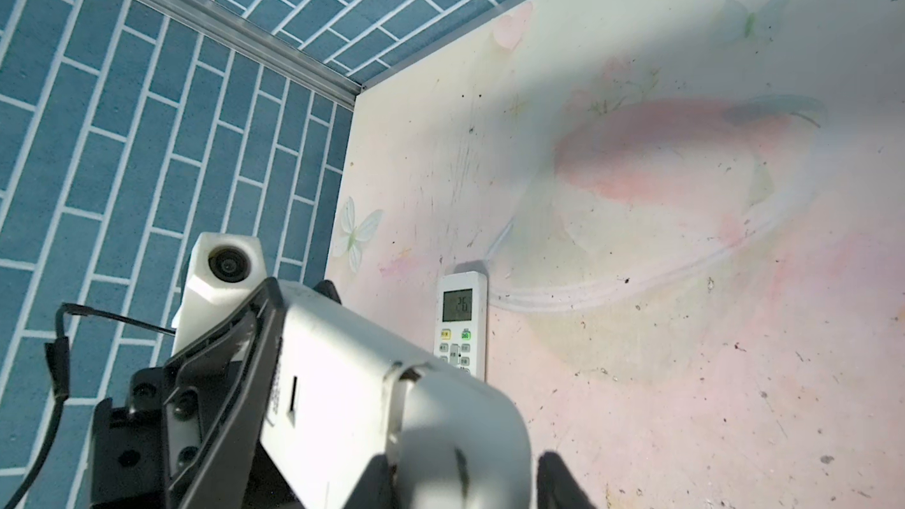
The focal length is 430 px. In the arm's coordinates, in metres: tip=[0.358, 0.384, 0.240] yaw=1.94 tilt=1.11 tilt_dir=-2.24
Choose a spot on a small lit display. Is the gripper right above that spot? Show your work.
Small lit display: at (457, 305)
Where the gripper would land: (744, 447)
Error right in the image ≈ -0.200 m
Error up in the image ≈ 0.109 m
Image right, in the arm's axes = (cos(yaw), sin(yaw)) = (cos(1.94), sin(1.94)) = (-0.361, 0.933)
Image up, in the arm's axes = (-sin(yaw), cos(yaw)) = (-0.933, -0.361)
Move = error right × image right + error up × image up = -0.200 × (-0.361, 0.933) + 0.109 × (-0.933, -0.361) = (-0.029, -0.226) m
New position = tip + move = (0.358, 0.384) + (-0.029, -0.226) = (0.329, 0.158) m
Distance to move = √((-0.029)² + (-0.226)²) = 0.228 m
Lined up (within 0.02 m)? 0.228 ≥ 0.02, so no
